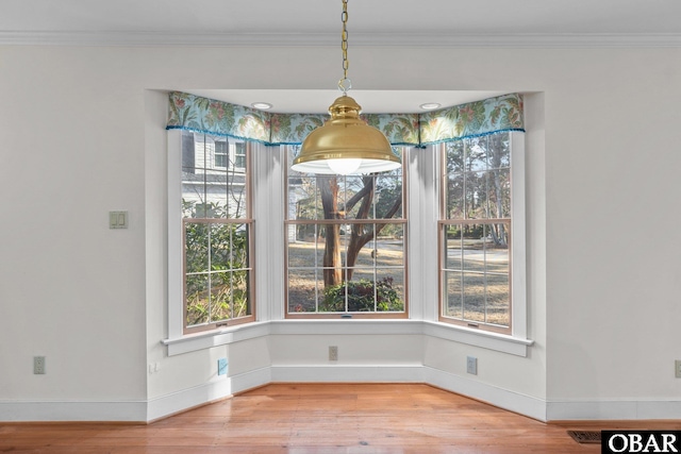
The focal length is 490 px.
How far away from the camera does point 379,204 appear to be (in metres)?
4.38

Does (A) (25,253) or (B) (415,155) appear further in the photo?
(B) (415,155)

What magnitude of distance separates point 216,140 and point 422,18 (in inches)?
73.0

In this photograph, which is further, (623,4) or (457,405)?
(457,405)

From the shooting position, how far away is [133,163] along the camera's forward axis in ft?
11.3

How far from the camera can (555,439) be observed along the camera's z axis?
3.18m

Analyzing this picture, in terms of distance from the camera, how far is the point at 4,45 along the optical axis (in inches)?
134

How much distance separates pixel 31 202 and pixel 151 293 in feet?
3.42

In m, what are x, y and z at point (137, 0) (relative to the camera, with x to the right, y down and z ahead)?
(-1.22, -1.36, 2.94)

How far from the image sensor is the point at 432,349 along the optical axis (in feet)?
13.9

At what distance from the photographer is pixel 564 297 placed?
3494mm

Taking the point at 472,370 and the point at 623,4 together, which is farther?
the point at 472,370

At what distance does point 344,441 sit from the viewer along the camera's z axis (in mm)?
3125

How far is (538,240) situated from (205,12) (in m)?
2.75

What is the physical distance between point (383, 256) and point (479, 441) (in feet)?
5.69

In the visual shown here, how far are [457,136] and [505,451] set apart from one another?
2332 mm

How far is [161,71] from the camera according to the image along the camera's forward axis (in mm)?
3477

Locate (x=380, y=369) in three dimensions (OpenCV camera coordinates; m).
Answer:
(0.35, 1.24, 4.26)

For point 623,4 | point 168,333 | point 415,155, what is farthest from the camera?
point 415,155

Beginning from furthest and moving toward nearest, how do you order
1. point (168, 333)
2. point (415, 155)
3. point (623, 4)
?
point (415, 155) → point (168, 333) → point (623, 4)

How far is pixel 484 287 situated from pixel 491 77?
1.63 metres

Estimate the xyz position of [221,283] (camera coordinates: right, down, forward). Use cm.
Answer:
(-98, 47, 404)

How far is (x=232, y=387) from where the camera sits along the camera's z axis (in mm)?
4000
